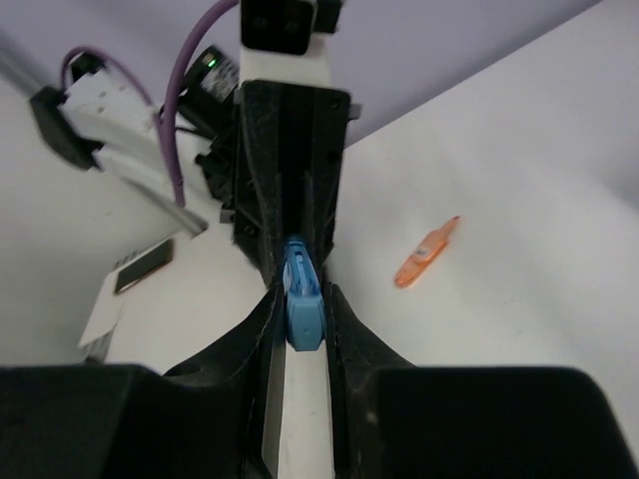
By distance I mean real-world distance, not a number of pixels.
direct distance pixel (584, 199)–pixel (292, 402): 39.9 centimetres
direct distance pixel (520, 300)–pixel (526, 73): 39.7 centimetres
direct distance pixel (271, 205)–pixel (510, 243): 33.0 centimetres
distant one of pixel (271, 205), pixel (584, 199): pixel (584, 199)
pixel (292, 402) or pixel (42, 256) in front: pixel (292, 402)
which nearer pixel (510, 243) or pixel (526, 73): pixel (510, 243)
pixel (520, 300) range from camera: 39.4 centimetres
